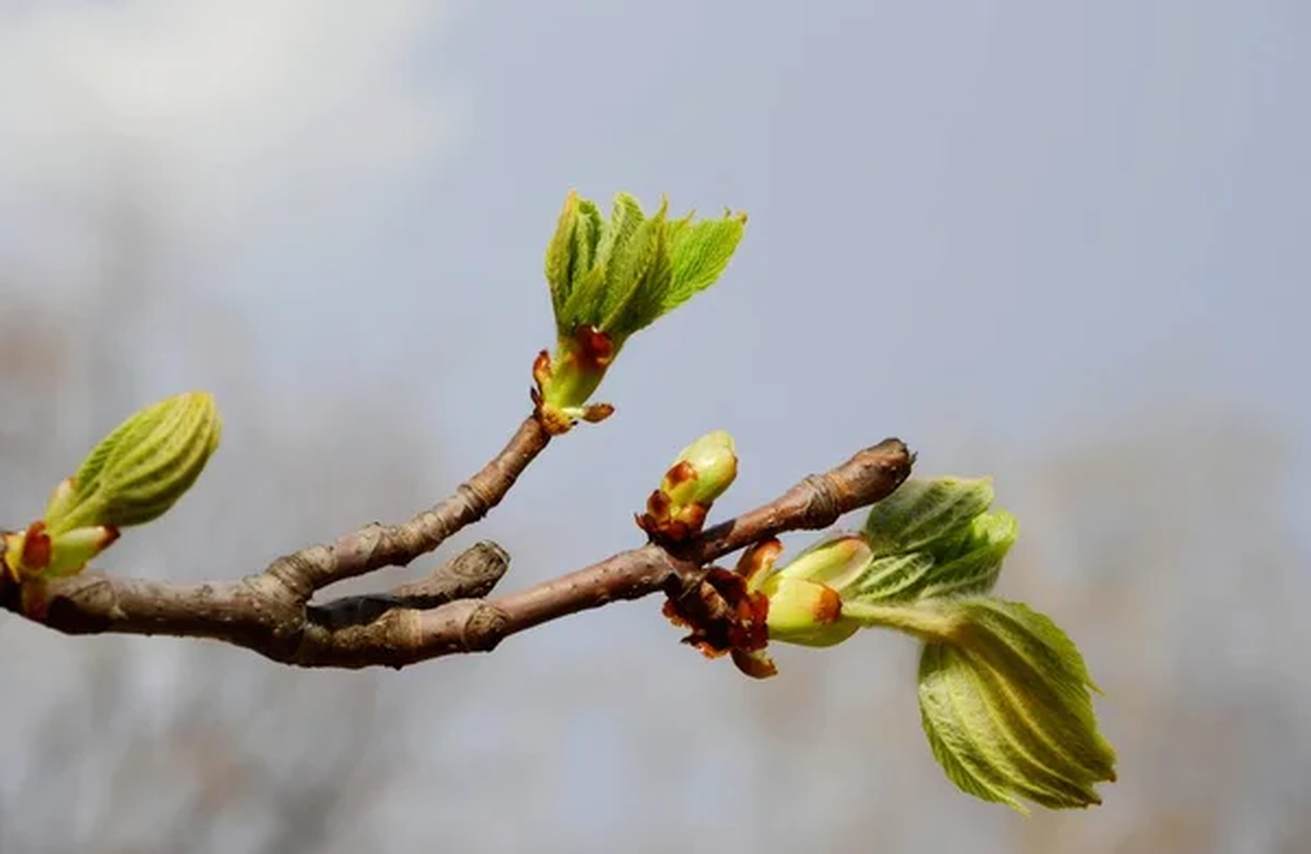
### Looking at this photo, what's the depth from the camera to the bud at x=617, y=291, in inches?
12.9 in.

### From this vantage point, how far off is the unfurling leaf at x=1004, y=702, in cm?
33.3 cm.

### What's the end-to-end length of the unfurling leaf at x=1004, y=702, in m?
0.036 m.

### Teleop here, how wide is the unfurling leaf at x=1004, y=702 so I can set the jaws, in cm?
2.4 cm.

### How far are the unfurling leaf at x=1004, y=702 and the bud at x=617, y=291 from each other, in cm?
7.6 cm.

